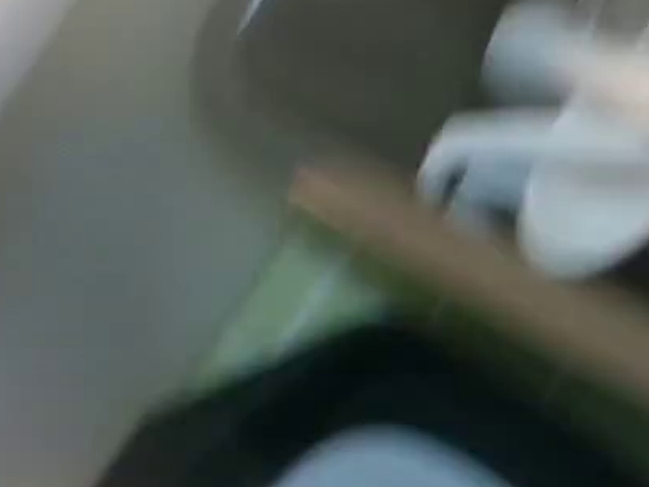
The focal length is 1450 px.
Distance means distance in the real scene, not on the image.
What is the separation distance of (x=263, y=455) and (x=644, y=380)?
0.593ft

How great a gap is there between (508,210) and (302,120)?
0.221ft

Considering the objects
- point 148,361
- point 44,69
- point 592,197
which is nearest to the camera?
point 592,197

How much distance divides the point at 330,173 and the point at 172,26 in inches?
3.31

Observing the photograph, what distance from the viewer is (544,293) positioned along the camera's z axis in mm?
294

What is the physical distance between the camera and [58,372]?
438 millimetres

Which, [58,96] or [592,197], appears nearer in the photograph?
[592,197]

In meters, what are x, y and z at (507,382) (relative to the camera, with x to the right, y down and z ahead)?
(0.049, 0.037, 0.389)

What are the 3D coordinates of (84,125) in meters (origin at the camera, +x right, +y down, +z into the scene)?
(-0.062, -0.030, 0.401)

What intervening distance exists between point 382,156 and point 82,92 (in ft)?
0.278

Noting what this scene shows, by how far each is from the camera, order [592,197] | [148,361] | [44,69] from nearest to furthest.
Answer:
1. [592,197]
2. [44,69]
3. [148,361]

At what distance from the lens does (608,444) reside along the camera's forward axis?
1.201ft

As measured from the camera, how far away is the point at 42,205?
405 millimetres

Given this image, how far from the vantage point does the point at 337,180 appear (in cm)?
34.1

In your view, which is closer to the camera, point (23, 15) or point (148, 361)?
point (23, 15)

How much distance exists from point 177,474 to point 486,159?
15.4 centimetres

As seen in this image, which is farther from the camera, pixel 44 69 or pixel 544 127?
pixel 44 69

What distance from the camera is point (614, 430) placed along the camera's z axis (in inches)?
14.49

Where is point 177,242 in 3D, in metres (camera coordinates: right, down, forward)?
(-0.043, 0.000, 0.445)

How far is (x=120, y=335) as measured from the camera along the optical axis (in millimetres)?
447

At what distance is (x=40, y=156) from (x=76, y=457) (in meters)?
0.109

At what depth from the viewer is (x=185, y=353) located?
18.47 inches

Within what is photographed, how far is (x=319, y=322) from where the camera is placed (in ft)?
1.473
